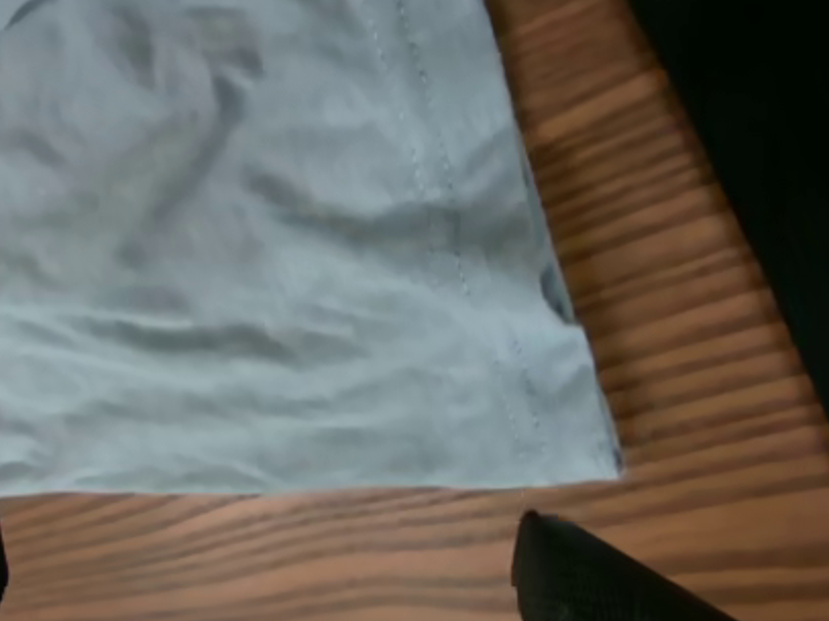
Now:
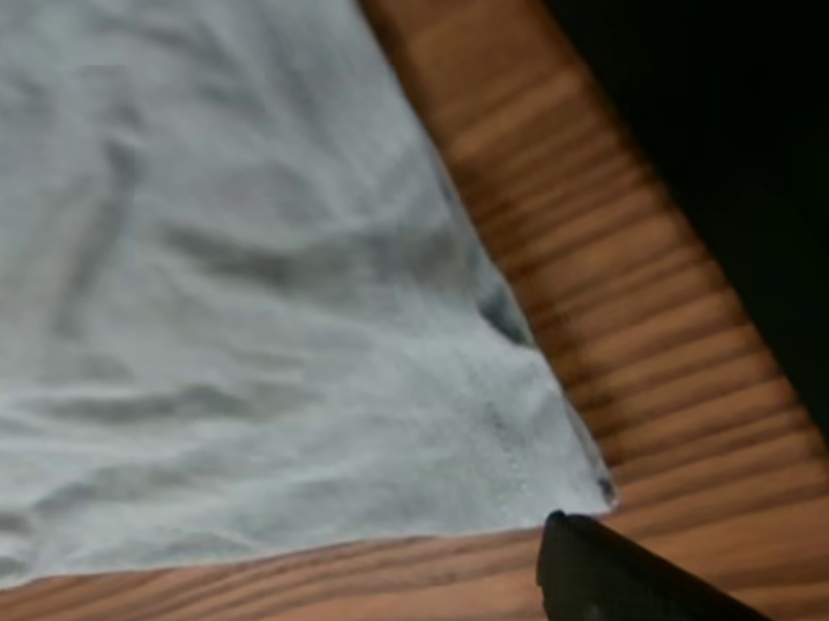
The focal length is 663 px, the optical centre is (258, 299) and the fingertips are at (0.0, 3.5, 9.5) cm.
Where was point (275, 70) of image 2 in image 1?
[395, 39]
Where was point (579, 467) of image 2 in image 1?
[598, 437]
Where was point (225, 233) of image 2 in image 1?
[308, 186]
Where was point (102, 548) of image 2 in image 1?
[117, 471]
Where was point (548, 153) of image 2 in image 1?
[617, 148]
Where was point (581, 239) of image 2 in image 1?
[636, 231]
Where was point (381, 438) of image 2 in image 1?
[416, 393]
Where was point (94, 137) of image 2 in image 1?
[205, 75]
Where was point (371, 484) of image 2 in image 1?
[397, 436]
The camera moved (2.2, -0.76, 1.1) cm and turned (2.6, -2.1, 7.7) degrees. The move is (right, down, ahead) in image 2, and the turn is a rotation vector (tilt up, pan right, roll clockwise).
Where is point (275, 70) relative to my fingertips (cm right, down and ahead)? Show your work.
In image 1: (395, 39)
Lens distortion: small
With the camera's turn undone = (395, 39) rotated by (-2.6, 2.1, -7.7) degrees = (384, 54)
Shift in x = 384 - 275 = 109 px
Pixels from centre = 384 - 258 = 126 px
Depth = (focal length * move right - pixels from centre * move ahead) / shift = (663 * 2.2 - 126 * 1.1) / 109 = (1458.6 - 138.6) / 109 = 1320 / 109 = 12.1 cm
Right of the camera = (x - centre x) * depth / focal length = (275 - 258) * 12.1 / 663 = 0.3 cm
Down from the camera = (y - centre y) * depth / focal length = (70 - 299) * 12.1 / 663 = -4.2 cm
Offset = (right, down, depth) - fingertips = (0.3, -4.2, 12.1) - (0.0, 3.5, 9.5) = (0.3, -7.7, 2.6) cm
Is that point where the fingertips would close? no
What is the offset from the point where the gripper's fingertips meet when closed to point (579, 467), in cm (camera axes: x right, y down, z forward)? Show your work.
In image 1: (598, 437)
Lens distortion: small
With the camera's turn undone = (598, 437) rotated by (-2.6, 2.1, -7.7) degrees = (651, 422)
Shift in x = 651 - 579 = 72 px
Pixels from centre = 651 - 258 = 393 px
Depth = (focal length * move right - pixels from centre * move ahead) / shift = (663 * 2.2 - 393 * 1.1) / 72 = (1458.6 - 432.3) / 72 = 1026.3 / 72 = 14.3 cm
Right of the camera = (x - centre x) * depth / focal length = (579 - 258) * 14.3 / 663 = 6.9 cm
Down from the camera = (y - centre y) * depth / focal length = (467 - 299) * 14.3 / 663 = 3.6 cm
Offset = (right, down, depth) - fingertips = (6.9, 3.6, 14.3) - (0.0, 3.5, 9.5) = (6.9, 0.1, 4.8) cm
Is that point where the fingertips would close? no
